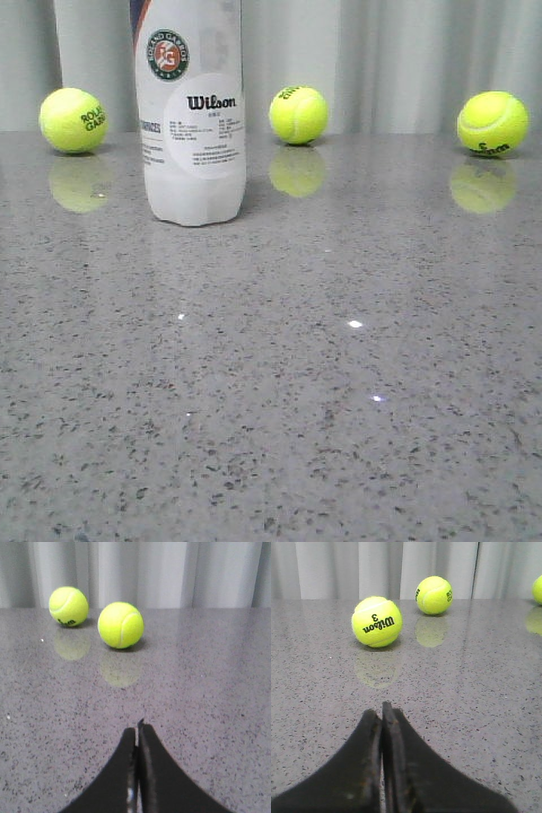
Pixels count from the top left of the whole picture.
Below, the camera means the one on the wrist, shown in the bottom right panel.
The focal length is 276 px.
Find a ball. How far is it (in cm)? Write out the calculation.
Location: (376, 621)
Opposite edges: (351, 621), (402, 621)
Size in pixels = 402 - 351 = 51 px
True size ~ 6.7 cm
Depth = focal length * true size / size in pixels = 276 * 6.7 / 51 = 36.3 cm
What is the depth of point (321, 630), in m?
0.458
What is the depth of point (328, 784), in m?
0.064
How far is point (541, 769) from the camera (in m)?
0.188
